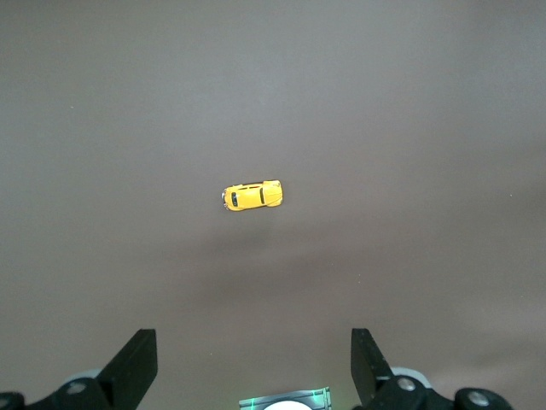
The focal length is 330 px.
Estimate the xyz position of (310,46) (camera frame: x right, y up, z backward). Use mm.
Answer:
(63, 288, -584)

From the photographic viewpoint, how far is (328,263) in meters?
0.66

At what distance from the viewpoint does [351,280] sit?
2.183 feet

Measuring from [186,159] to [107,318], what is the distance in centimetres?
35.4

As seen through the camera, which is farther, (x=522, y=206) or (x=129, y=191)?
(x=522, y=206)

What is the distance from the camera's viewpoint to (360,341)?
0.450 feet

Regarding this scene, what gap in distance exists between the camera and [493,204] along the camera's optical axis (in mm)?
653

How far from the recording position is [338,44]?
1.922ft

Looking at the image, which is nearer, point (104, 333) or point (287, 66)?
point (287, 66)

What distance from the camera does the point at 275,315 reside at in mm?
670

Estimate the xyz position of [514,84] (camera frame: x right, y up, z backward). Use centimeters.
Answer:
(44.9, 23.2, -61.5)

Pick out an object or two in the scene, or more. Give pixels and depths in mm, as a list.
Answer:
- yellow beetle car (252, 196): 593 mm

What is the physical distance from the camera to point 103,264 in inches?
24.93

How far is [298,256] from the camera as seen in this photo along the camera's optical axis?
651 millimetres

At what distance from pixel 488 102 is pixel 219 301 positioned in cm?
64.2

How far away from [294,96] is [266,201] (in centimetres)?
19.5

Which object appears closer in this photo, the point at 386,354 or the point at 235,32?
the point at 235,32

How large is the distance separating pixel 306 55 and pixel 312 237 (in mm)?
336
